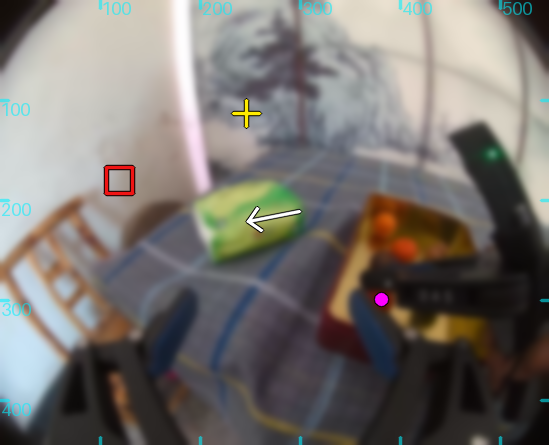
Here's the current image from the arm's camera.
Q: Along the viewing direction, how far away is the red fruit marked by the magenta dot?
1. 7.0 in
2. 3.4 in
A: 1. 7.0 in
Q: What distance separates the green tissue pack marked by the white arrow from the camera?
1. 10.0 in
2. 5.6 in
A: 1. 10.0 in
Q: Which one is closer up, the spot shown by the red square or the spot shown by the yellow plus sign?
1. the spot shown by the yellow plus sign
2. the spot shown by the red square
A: 2. the spot shown by the red square
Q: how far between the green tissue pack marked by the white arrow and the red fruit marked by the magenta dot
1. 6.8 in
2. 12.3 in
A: 1. 6.8 in
